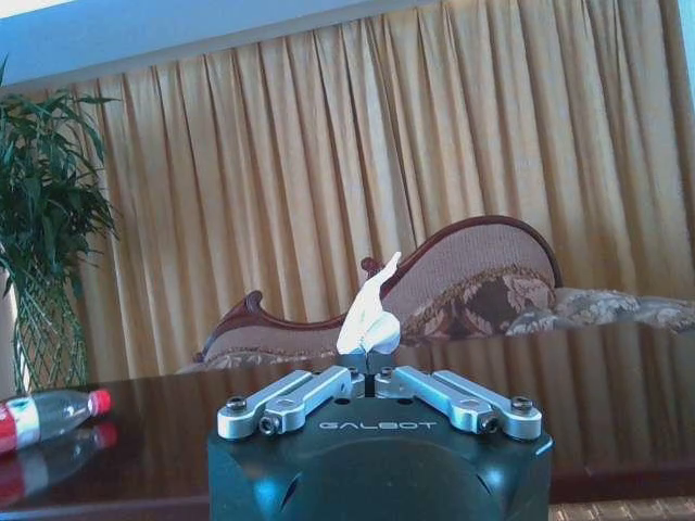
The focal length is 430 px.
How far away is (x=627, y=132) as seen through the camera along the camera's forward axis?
7.676 ft

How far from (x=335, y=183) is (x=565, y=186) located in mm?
1299

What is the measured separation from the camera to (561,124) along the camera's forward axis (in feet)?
7.702

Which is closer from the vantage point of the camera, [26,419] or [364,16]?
[26,419]

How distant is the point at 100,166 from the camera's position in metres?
2.609

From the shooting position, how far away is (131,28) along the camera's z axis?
2.120m

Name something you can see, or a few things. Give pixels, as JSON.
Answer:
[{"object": "small white paper scrap", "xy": [369, 317]}]

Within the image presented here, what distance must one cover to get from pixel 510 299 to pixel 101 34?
2318 millimetres

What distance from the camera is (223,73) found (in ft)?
8.519

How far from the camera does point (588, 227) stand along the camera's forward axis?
236.6cm

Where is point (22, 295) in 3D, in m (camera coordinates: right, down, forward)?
(-1.499, 0.155, 1.967)

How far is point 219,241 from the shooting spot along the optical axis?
2632mm

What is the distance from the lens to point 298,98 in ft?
8.373

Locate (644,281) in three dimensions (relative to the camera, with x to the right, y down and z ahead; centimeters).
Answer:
(164.1, 10.4, 229.3)

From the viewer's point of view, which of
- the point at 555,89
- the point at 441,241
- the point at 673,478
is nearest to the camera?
the point at 673,478

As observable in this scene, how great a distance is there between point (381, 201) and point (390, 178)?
13.7 cm

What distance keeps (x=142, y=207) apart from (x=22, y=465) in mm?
2450
